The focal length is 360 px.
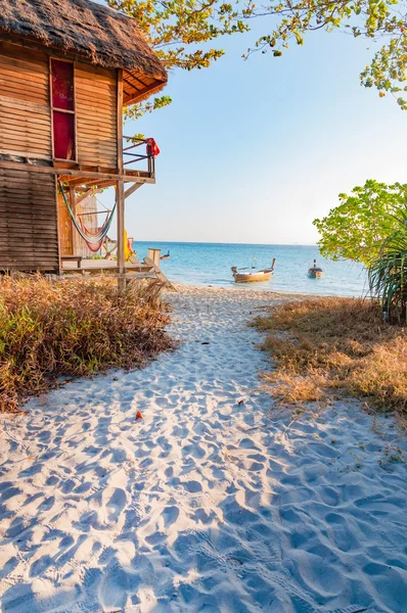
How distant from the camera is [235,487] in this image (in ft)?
8.38

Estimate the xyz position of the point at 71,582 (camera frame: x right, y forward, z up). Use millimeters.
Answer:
(-677, 1848, -1415)

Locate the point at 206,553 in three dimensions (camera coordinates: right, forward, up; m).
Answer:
(0.01, 2.02, -1.38)

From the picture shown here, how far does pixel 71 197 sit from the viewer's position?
41.7 ft

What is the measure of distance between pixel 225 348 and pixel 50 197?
594 centimetres

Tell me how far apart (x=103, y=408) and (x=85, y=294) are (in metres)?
2.35

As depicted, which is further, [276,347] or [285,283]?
[285,283]

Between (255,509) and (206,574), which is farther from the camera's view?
(255,509)

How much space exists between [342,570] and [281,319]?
5.76 metres

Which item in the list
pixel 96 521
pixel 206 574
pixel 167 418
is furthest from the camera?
pixel 167 418

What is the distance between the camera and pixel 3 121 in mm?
7867

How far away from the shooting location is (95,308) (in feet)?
17.4

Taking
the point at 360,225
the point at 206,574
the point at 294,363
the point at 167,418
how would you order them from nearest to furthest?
the point at 206,574 < the point at 167,418 < the point at 294,363 < the point at 360,225

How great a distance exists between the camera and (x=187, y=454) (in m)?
3.01

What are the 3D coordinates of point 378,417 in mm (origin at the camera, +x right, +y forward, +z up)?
(1629, 3355, -1031)

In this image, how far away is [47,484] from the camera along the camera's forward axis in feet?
8.65

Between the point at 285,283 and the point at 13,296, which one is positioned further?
the point at 285,283

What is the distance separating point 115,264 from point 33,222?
2.94 m

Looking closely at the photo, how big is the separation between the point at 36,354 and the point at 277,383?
2.91 m

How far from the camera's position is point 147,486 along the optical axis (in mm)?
2602

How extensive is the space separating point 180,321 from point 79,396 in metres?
4.02

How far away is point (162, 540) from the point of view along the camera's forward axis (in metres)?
2.12

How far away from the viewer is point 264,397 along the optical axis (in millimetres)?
4012
